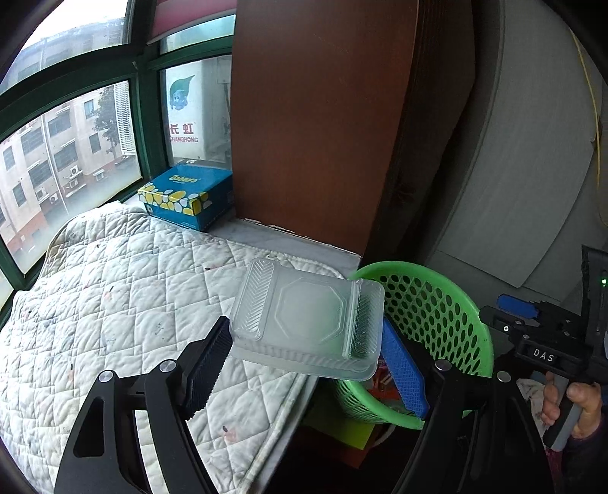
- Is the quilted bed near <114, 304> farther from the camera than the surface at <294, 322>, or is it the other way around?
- The quilted bed near <114, 304>
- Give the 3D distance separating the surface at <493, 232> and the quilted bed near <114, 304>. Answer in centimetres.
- ~90.2 cm
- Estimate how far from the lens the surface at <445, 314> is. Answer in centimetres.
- ~36.6 cm
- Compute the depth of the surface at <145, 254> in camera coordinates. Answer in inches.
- ~16.3 in
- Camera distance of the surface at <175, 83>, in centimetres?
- ~66.0 cm
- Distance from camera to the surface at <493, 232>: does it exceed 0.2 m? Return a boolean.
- True
